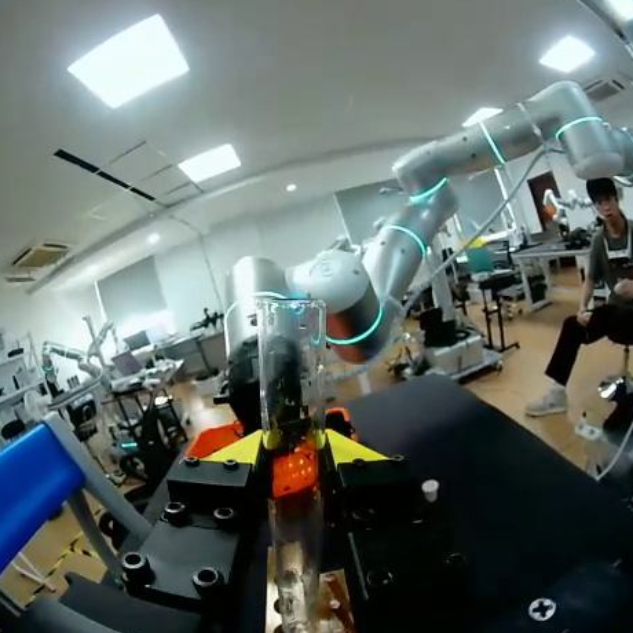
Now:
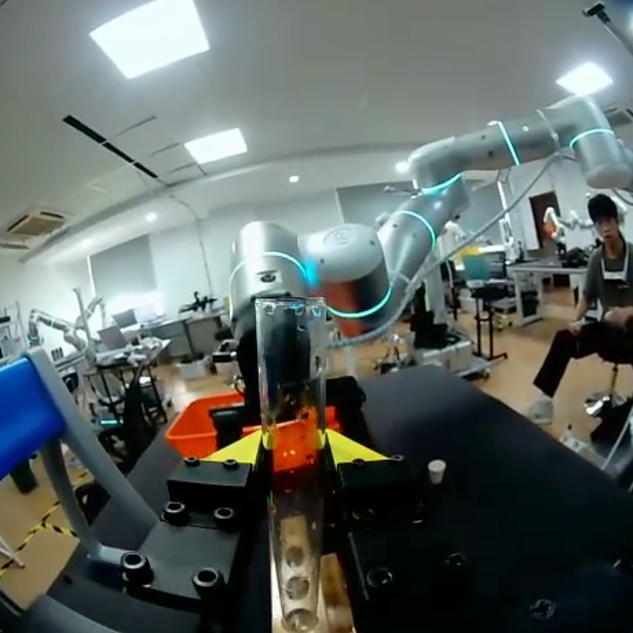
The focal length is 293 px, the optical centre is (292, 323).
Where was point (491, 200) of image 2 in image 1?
[490, 186]
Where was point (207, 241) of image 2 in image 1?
[211, 256]
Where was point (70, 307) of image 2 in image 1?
[82, 335]
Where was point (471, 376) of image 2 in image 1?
[484, 370]
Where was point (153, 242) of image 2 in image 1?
[158, 262]
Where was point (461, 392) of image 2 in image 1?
[462, 403]
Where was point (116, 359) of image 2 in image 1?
[131, 385]
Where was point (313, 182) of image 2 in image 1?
[311, 188]
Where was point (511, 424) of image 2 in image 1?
[509, 430]
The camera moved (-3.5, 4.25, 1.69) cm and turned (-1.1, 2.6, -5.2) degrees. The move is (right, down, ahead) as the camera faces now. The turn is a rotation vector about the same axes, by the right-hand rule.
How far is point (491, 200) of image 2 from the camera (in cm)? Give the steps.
Same point in image 1: (490, 186)
Lens distortion: too large to triangulate
Depth ≈ 478.2 cm
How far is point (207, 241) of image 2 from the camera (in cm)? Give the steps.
Same point in image 1: (211, 256)
Lens distortion: small
Corrected for the turn = (211, 256) rotated by (1.1, -2.6, 5.2) degrees = (203, 241)
Shift in x = 203 − 207 = -4 px, too small to triangulate
Depth ≈ 510.3 cm
